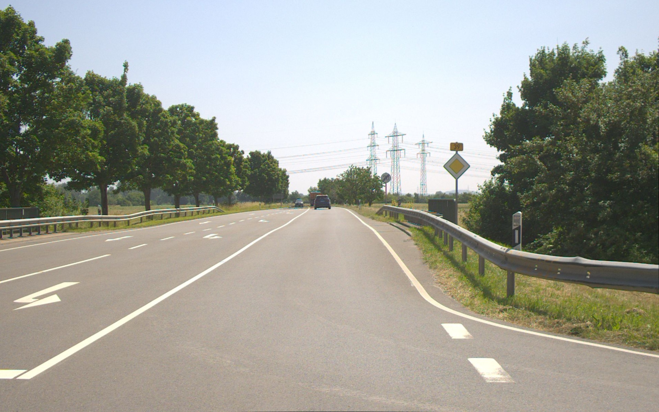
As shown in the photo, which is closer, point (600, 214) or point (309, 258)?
point (309, 258)

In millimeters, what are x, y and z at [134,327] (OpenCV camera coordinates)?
(-2293, 1480, 13944)

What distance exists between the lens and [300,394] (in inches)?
363

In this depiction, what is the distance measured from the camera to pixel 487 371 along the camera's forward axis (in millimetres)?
10419

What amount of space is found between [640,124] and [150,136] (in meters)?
37.8

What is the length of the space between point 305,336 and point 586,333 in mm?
3142

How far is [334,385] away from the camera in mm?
9642

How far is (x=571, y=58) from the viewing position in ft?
179

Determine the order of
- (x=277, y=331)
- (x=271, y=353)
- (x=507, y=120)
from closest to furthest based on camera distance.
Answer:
(x=271, y=353), (x=277, y=331), (x=507, y=120)

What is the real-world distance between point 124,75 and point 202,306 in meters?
54.4

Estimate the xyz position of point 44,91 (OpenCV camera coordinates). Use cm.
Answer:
(-1221, -474, 5083)

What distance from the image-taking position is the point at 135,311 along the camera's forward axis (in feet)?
51.0

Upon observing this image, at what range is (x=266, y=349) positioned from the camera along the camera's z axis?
11832 millimetres

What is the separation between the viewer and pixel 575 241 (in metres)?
39.6

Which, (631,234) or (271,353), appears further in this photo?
(631,234)

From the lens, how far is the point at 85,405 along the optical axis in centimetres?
863

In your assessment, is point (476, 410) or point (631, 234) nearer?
point (476, 410)

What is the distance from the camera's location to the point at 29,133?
49.6m

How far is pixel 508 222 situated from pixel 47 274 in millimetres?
36532

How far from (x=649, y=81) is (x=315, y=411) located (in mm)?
30683

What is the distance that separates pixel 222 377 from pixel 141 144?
59.1 m

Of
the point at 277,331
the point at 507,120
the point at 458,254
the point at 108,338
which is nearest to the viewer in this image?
the point at 108,338

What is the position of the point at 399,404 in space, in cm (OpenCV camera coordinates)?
(53, 150, 876)
